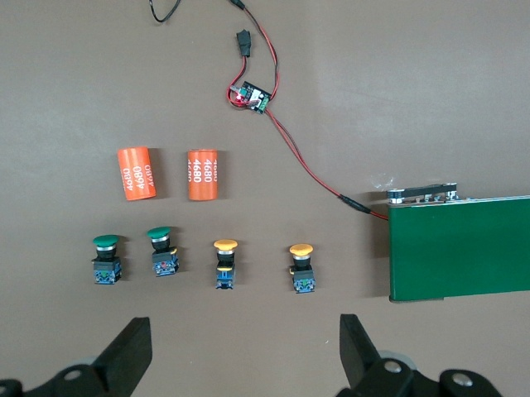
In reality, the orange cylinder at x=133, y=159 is 4.6 centimetres wide.
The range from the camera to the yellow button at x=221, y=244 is 53.4 centimetres.
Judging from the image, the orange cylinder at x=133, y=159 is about 8.1 centimetres long.
